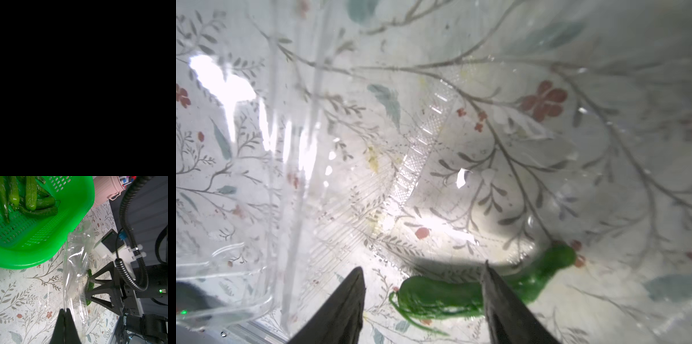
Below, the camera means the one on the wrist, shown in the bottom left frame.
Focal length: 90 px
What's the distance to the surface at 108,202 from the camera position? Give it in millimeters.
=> 560 mm
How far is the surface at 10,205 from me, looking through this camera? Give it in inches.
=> 6.0 in
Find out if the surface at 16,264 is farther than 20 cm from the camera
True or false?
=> False
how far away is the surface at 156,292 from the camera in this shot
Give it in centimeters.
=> 20.0 cm
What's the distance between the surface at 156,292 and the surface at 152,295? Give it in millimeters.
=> 7 mm
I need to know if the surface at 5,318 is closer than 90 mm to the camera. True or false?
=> False
